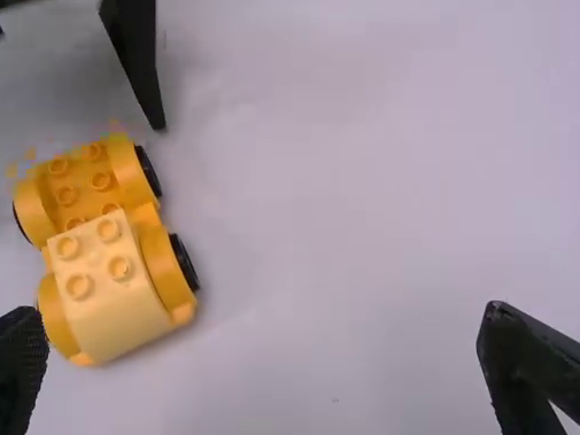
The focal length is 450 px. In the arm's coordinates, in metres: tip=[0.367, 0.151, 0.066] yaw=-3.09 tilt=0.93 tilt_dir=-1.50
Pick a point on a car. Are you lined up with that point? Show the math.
Car: at (113, 287)
Where the gripper would land if it went straight down: (268, 364)
Offset right in the image: about -0.057 m
Offset up in the image: about 0.024 m
Image right, in the arm's axes = (cos(yaw), sin(yaw)) = (cos(-3.09), sin(-3.09)) = (-0.999, -0.052)
Image up, in the arm's axes = (-sin(yaw), cos(yaw)) = (0.052, -0.999)
Move = offset right * image right + offset up * image up = -0.057 * (-0.999, -0.052) + 0.024 * (0.052, -0.999) = (0.058, -0.021) m
Goal = tip + move = (0.367, 0.151) + (0.058, -0.021) = (0.425, 0.130) m
Length of the move = sqrt(0.058^2 + (-0.021)^2) = 0.062 m
Lined up (within 0.02 m)? 0.062 >= 0.02, so no
